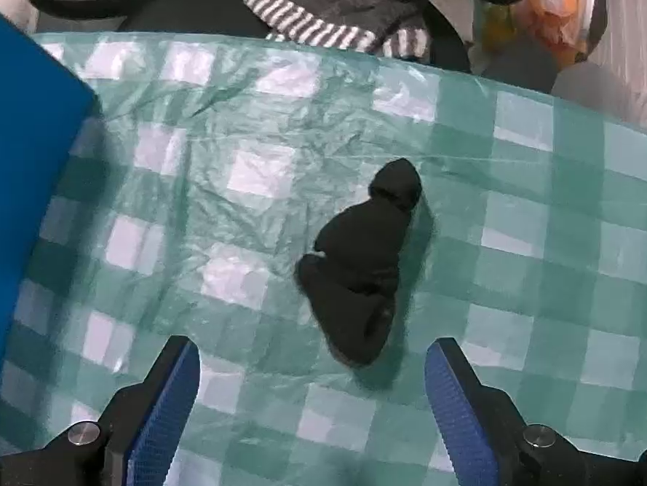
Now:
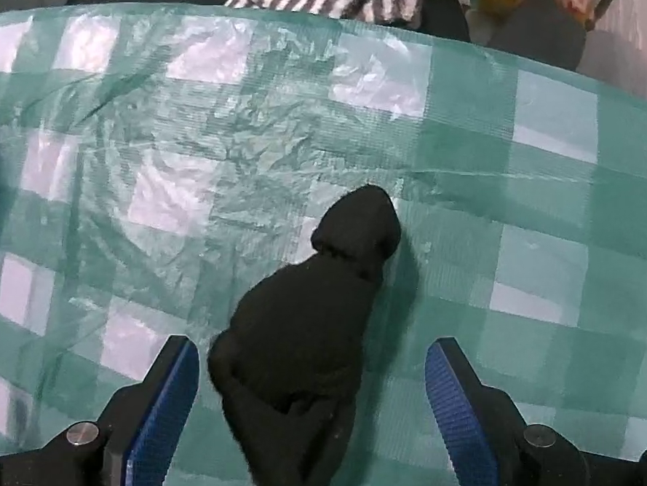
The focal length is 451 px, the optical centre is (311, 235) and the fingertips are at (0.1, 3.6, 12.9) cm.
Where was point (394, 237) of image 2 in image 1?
[418, 194]
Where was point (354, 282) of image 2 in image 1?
[396, 213]
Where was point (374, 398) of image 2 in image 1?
[405, 308]
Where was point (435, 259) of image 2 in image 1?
[444, 213]
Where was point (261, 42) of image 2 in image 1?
[325, 70]
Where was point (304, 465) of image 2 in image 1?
[362, 338]
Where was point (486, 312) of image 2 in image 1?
[479, 248]
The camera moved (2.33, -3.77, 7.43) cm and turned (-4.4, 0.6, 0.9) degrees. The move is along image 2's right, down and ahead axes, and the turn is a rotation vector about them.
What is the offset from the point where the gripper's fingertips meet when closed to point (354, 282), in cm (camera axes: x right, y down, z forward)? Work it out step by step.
Match in image 1: (396, 213)
Lens distortion: small
Without the rotation = (396, 213) rotated by (4.4, -0.6, -0.9) degrees = (391, 177)
Disparity in y = 177 - 282 = -105 px
Pixels from centre = 177 - 235 = -58 px
Depth = (focal length * move down - pixels from centre * move ahead) / disparity = (451 * (-3.77) - (-58) * 7.43) / (-105) = (-1700.27 - (-430.94)) / (-105) = -1269.33 / (-105) = 12.1 cm
Right of the camera = (x - centre x) * depth / focal length = (354 - 311) * 12.1 / 451 = 1.2 cm
Down from the camera = (y - centre y) * depth / focal length = (282 - 235) * 12.1 / 451 = 1.3 cm
Offset = (right, down, depth) - fingertips = (1.2, 1.3, 12.1) - (0.1, 3.6, 12.9) = (1.1, -2.3, -0.8) cm
Is that point where the fingertips would close? no
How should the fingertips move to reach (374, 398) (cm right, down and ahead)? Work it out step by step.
Match in image 1: (405, 308)
Lens distortion: small
Without the rotation = (405, 308) rotated by (4.4, -0.6, -0.9) degrees = (400, 271)
Disparity in y = 271 - 398 = -127 px
Pixels from centre = 271 - 235 = 36 px
Depth = (focal length * move down - pixels from centre * move ahead) / disparity = (451 * (-3.77) - 36 * 7.43) / (-127) = (-1700.27 - 267.48) / (-127) = -1967.75 / (-127) = 15.5 cm
Right of the camera ~ 2.3 cm
Down from the camera ~ 5.9 cm
Offset = (right, down, depth) - fingertips = (2.3, 5.9, 15.5) - (0.1, 3.6, 12.9) = (2.2, 2.3, 2.6) cm
Is that point where the fingertips would close? no
